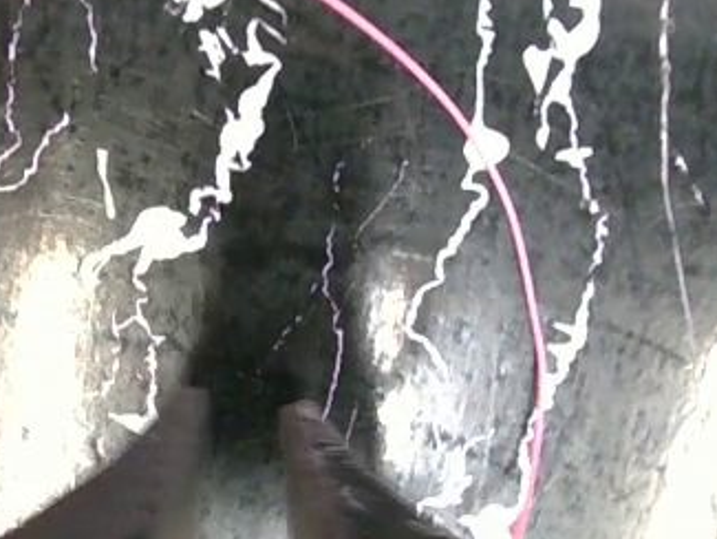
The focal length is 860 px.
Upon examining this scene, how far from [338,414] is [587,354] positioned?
0.147 feet

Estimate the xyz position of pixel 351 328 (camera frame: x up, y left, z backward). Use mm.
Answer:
(-10, 1, -151)

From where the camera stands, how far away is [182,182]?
14.3 centimetres

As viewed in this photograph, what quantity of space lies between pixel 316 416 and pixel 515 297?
4.1cm

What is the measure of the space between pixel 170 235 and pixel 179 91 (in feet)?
0.08

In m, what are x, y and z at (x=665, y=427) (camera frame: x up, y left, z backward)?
(-0.028, -0.054, -0.160)

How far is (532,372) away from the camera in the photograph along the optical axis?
15.5 cm

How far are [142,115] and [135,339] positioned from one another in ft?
0.13

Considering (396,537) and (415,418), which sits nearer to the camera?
(396,537)

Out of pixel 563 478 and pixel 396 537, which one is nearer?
pixel 396 537

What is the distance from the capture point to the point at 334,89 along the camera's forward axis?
0.14 meters

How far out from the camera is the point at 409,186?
14.7 centimetres

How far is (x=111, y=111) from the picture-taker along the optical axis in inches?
5.51

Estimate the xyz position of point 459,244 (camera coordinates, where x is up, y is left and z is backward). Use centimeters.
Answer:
(0.4, -1.7, -15.0)

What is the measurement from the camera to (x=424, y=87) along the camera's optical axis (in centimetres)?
14.5

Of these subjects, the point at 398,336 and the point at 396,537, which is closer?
the point at 396,537

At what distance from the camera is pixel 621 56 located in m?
0.15

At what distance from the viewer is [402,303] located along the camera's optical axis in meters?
0.15

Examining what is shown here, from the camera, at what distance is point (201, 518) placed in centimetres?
15.4

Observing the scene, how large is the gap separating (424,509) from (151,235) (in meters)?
0.07

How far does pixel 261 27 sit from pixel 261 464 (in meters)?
0.08
